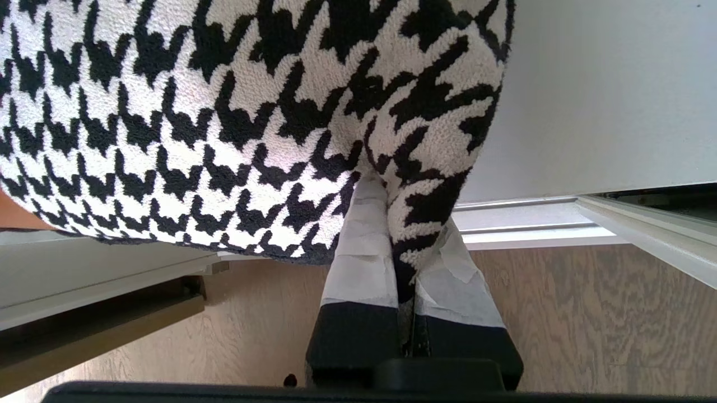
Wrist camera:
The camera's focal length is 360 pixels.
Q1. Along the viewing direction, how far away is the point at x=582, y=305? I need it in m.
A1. About 0.618 m

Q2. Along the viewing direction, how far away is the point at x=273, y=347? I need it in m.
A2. About 0.866 m

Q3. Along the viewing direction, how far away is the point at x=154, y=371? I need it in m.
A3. About 1.025 m

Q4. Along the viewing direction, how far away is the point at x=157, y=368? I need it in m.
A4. About 1.019 m

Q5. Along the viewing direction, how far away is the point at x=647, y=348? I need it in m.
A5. About 0.590 m

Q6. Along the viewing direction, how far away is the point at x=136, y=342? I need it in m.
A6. About 1.043 m

